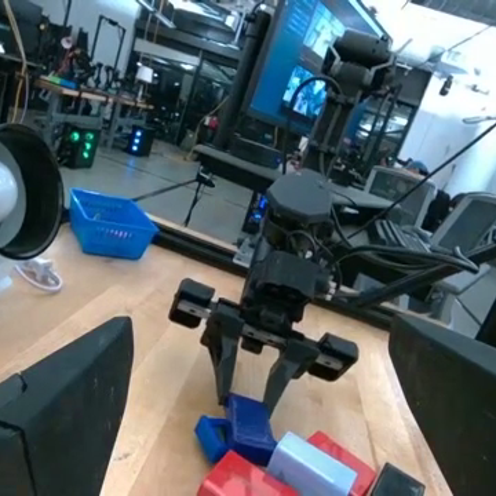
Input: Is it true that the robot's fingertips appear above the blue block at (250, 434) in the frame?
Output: Yes.
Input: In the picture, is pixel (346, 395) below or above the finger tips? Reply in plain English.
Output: Pixel (346, 395) appears below the finger tips in the picture.
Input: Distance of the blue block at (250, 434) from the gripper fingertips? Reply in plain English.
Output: The straight-line distance between the gripper tips and the blue block at (250, 434) is 25.5 cm.
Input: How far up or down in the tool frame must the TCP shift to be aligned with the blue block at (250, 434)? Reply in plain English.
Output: The TCP, moving up or down in the tool frame to center on the blue block at (250, 434), needs to go 18.7 cm down.
